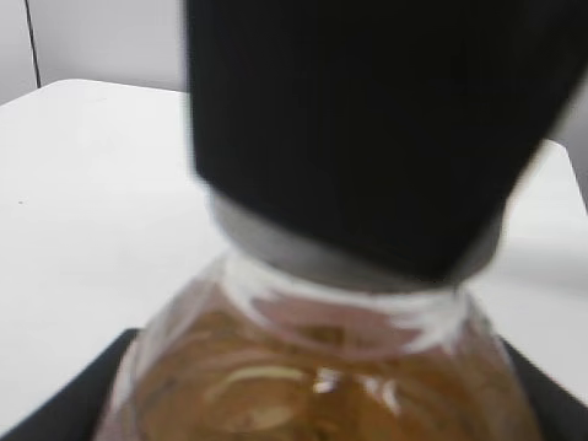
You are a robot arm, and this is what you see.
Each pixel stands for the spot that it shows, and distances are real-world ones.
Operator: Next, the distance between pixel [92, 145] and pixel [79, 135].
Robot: 31 mm.
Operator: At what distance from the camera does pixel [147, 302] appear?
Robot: 374 mm.
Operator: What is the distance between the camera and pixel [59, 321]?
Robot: 354 mm.
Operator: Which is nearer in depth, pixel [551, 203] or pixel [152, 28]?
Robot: Pixel [551, 203].
